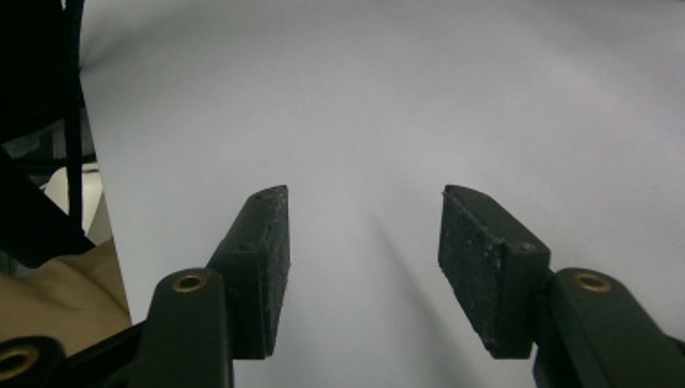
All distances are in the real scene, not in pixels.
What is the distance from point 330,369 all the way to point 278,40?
0.190 meters

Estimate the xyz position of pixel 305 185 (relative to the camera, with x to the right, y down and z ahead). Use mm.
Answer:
(-18, -4, 186)

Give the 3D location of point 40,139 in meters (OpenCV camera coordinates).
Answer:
(-1.024, -0.184, 1.281)

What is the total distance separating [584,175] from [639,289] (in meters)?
0.046

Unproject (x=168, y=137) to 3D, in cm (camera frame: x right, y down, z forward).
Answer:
(-10.2, -3.3, 22.4)

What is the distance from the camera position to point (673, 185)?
0.146 metres

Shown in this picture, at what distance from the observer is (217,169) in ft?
0.669

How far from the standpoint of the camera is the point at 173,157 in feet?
0.709

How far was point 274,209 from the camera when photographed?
9.3 centimetres

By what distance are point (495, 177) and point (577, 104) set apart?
51 millimetres

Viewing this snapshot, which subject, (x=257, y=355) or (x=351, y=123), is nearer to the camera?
(x=257, y=355)

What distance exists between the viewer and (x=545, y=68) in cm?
18.4

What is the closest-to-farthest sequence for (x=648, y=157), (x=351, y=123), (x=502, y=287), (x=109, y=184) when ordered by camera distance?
(x=502, y=287)
(x=648, y=157)
(x=351, y=123)
(x=109, y=184)

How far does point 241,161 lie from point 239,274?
0.453 feet

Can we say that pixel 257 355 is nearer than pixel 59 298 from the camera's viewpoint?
Yes

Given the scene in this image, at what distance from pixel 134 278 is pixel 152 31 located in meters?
0.189

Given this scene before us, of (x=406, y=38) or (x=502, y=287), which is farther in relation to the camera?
(x=406, y=38)

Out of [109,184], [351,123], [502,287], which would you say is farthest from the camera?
[109,184]

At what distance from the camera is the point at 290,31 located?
240 mm

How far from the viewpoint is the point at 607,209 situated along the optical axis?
14.8 cm

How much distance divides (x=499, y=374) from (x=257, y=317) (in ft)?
0.318

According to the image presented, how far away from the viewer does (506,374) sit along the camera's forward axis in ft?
0.427

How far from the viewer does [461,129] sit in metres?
0.179
